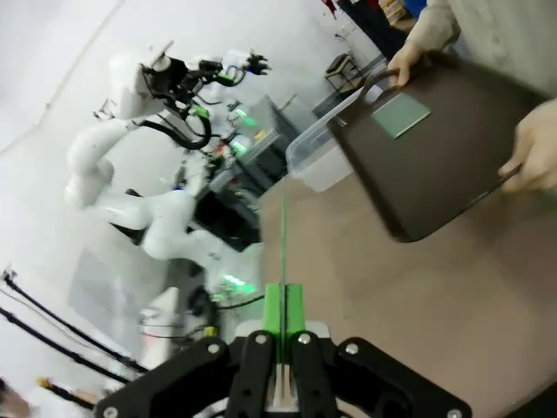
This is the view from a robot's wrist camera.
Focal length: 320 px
Question: distance from camera to point (x=309, y=77)?
Answer: Somewhere near 3.00 m.

Question: What's the camera's distance to point (x=323, y=112)?
Answer: It's roughly 3.30 m from the lens.

Question: Can you tell me whether point (x=150, y=173) or point (x=131, y=110) is closer to the camera?
Answer: It's point (x=131, y=110).

Question: Point (x=46, y=361) — depth?
Answer: 1.56 m.

Question: Estimate the distance between the camera and point (x=70, y=67).
Answer: About 2.51 m from the camera.

Question: Checking: how far is point (x=157, y=175) from my camera right now?
Answer: About 3.33 m from the camera.

